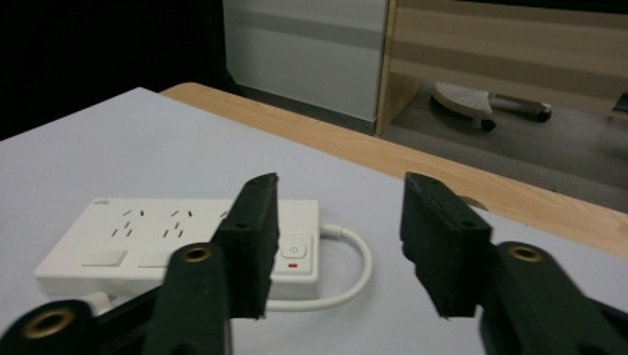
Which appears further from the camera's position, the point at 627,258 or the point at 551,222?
the point at 551,222

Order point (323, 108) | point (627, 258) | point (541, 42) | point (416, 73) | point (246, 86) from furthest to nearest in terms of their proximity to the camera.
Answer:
point (246, 86) > point (323, 108) > point (416, 73) > point (541, 42) > point (627, 258)

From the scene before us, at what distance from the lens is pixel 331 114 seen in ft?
5.282

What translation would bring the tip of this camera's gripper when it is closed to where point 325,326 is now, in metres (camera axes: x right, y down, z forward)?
(-0.001, 0.099, 0.115)

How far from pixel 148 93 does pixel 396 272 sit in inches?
19.61

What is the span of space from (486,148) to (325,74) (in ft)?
2.683

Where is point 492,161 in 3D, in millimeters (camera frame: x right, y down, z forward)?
(773, -66, 1384)

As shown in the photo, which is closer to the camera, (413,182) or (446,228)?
(446,228)

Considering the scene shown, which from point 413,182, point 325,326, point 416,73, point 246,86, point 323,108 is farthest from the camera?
point 246,86

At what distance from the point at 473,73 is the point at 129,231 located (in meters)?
1.284

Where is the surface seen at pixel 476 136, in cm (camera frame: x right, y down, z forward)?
(78.5, -19.5, 154.7)

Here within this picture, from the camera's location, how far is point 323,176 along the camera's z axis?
1.180 ft

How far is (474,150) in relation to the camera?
1.459 m

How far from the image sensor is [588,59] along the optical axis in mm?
1006

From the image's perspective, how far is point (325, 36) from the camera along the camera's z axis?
1.416 metres

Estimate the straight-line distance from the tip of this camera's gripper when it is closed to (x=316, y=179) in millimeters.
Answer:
243

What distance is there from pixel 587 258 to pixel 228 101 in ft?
1.700

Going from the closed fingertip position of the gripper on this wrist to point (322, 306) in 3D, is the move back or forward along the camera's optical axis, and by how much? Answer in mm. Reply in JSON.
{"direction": "forward", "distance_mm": 99}

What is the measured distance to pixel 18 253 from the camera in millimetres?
283

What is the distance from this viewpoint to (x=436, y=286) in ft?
0.262

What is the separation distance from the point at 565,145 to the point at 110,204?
70.81 inches

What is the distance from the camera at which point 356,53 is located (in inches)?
54.75

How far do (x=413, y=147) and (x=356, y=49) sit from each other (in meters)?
0.507

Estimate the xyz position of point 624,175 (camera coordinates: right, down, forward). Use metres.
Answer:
(1.261, -0.008, 1.299)

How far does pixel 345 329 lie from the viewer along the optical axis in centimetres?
22.5

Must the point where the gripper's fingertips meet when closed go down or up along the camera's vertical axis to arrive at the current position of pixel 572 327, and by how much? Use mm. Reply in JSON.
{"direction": "down", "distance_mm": 16}

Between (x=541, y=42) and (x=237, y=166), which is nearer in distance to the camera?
(x=237, y=166)
